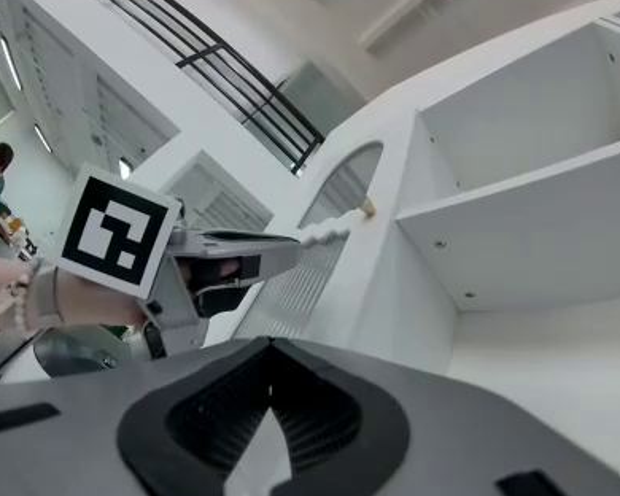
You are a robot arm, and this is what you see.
Distance of the surface at <204, 182> from the lens (centimeters)? Reply in plain English. It's about 214 centimetres away.
Distance of the knob at <369, 207> from the lens (centimeters)? Reply in plain English. It's about 31 centimetres away.
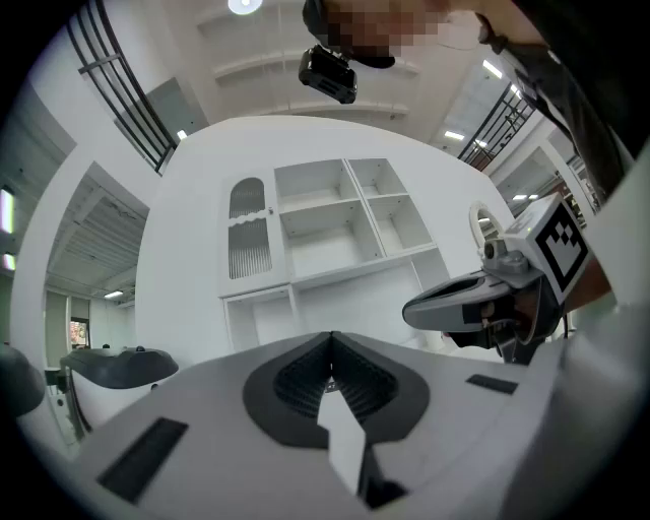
Distance of the surface at <226, 238> from the lens (centimeters)? Reply in plain English. It's about 59 centimetres away.
Distance of the surface at <246, 158> from the lens (centimeters)? Reply in plain English. It's about 109 centimetres away.
